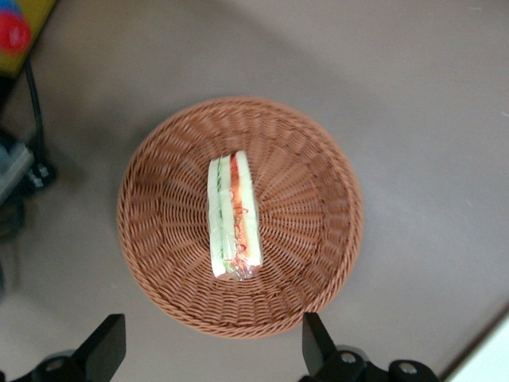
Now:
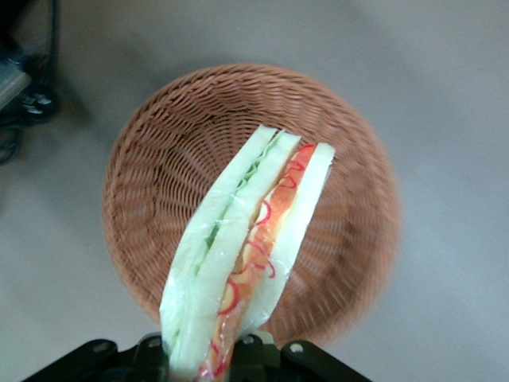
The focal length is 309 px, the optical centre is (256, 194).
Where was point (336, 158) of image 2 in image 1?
[296, 153]
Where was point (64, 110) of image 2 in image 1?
[60, 174]
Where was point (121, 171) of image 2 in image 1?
[130, 210]
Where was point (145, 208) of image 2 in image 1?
[155, 236]
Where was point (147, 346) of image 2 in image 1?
on the gripper
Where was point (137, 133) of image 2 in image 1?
[136, 175]
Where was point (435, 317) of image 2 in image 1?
[406, 254]
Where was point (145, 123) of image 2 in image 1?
[142, 165]
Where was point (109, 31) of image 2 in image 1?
[86, 99]
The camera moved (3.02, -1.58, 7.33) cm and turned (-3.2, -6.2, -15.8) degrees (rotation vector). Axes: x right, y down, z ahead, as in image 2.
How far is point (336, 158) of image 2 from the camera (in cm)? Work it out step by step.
Match in image 1: (296, 153)
Lens distortion: small
With the camera's turn undone = (296, 153) rotated by (3.2, 6.2, 15.8) degrees = (343, 152)
Shift in x = 343 - 336 = 7 px, too small to triangulate
Depth ≈ 30.7 cm
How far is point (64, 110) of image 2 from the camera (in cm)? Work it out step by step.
Match in image 1: (60, 174)
Lens distortion: small
With the camera's turn undone = (60, 174) rotated by (3.2, 6.2, 15.8) degrees = (116, 113)
Shift in x = 116 - 64 = 52 px
Pixels from centre = 116 - 256 = -140 px
Depth = (focal length * move right - pixels from centre * move ahead) / shift = (309 * 3.02 - (-140) * 7.33) / 52 = (933.18 - (-1026.2)) / 52 = 1959.38 / 52 = 37.7 cm
